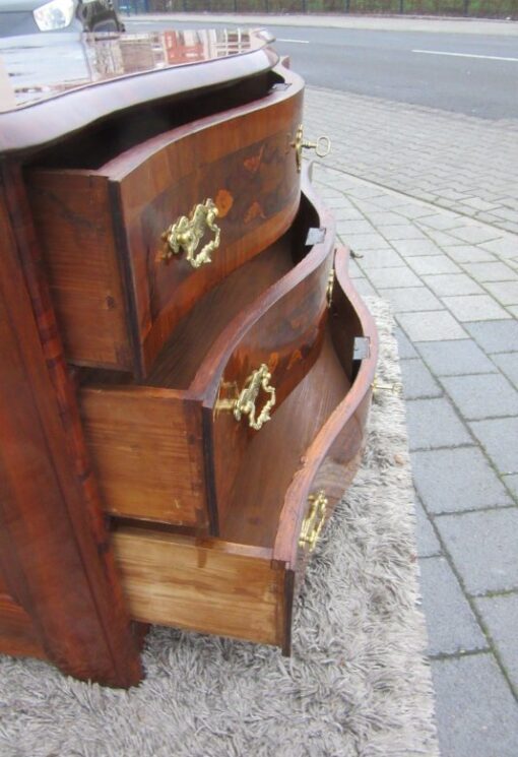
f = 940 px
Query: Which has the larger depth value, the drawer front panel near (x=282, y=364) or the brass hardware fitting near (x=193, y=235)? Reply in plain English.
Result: Comparing the brass hardware fitting near (x=193, y=235) and the drawer front panel near (x=282, y=364), the more distant object is the drawer front panel.
